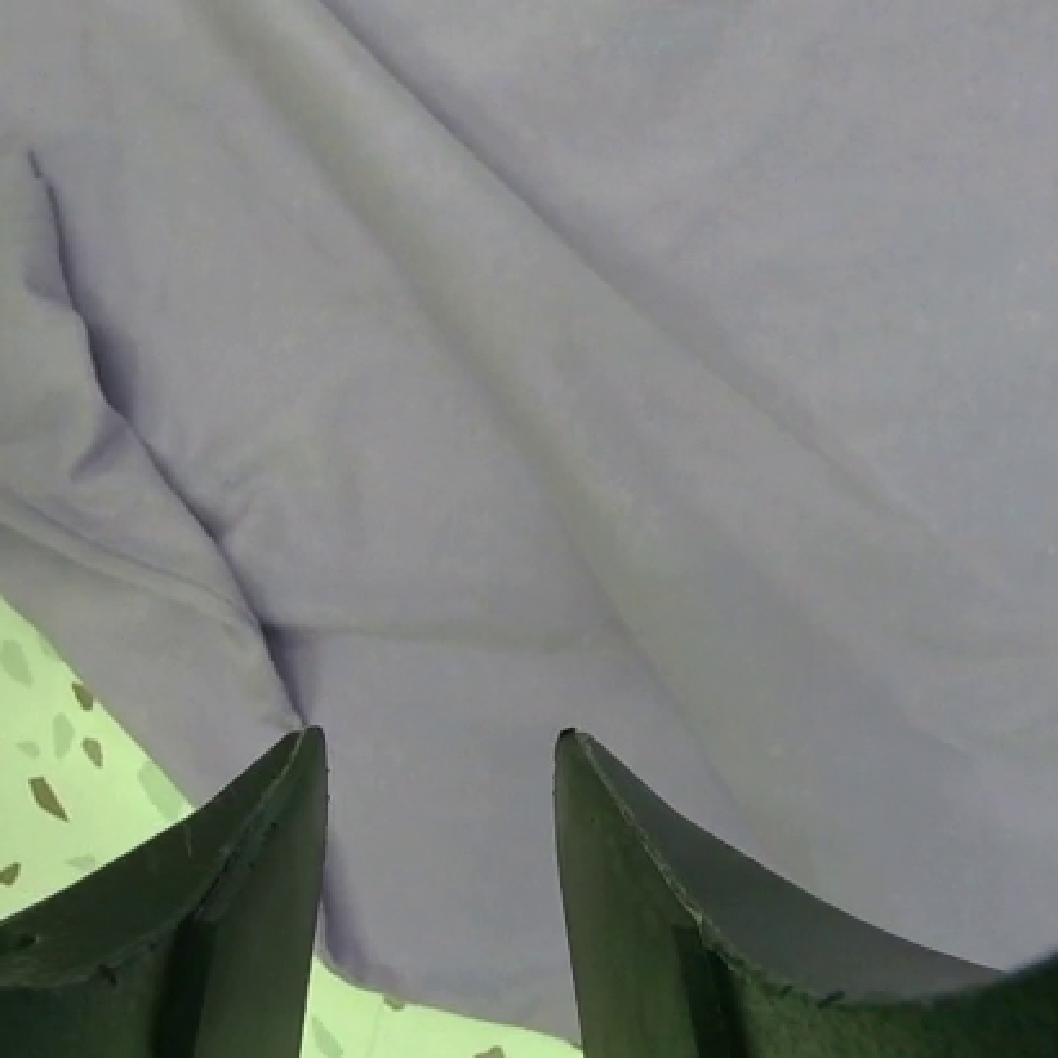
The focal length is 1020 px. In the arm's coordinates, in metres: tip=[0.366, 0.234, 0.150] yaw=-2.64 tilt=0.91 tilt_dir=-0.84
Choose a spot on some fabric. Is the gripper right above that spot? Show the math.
Fabric: pixel (731, 388)
Spot straight below the gripper: (585, 700)
Gap right in the picture ≈ 0.039 m
Gap up in the picture ≈ 0.082 m
Picture right, in the arm's axes = (cos(yaw), sin(yaw)) = (cos(-2.64), sin(-2.64)) = (-0.877, -0.481)
Picture up, in the arm's axes = (-sin(yaw), cos(yaw)) = (0.481, -0.877)
Move = gap right * picture right + gap up * picture up = 0.039 * (-0.877, -0.481) + 0.082 * (0.481, -0.877) = (0.005, -0.091) m
Goal = tip + move = (0.366, 0.234) + (0.005, -0.091) = (0.371, 0.143) m
Distance to move = sqrt(0.005^2 + (-0.091)^2) = 0.091 m
Lined up (within 0.02 m)? 0.091 >= 0.02, so no
